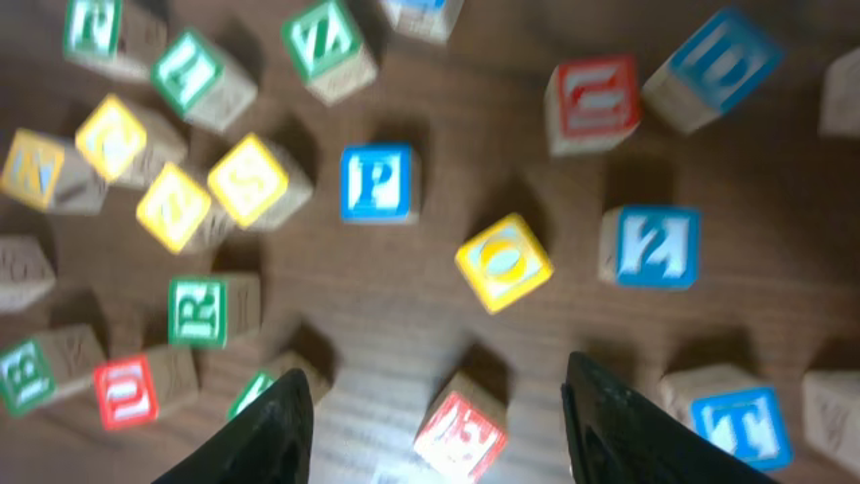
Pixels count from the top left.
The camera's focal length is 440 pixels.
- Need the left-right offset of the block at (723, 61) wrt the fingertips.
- 11.5 cm right.
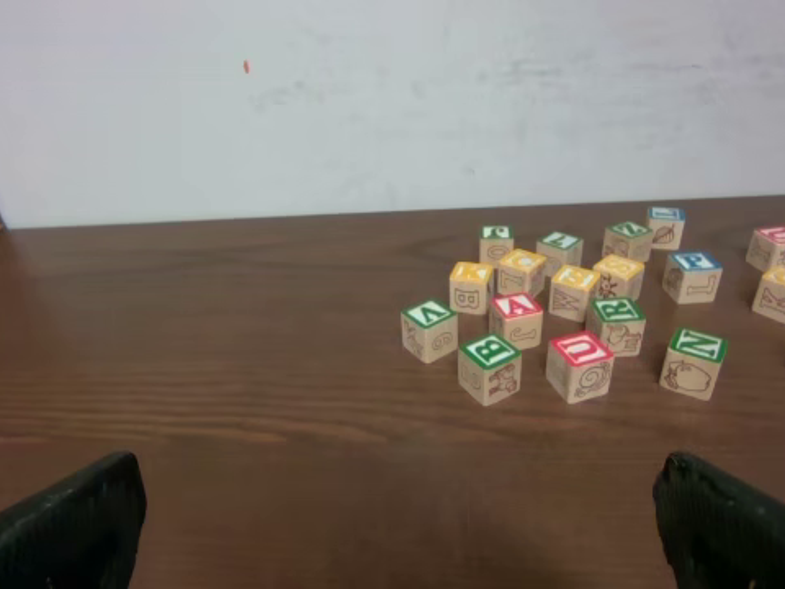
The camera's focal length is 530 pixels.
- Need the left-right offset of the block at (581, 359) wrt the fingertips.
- 11.4 cm right.
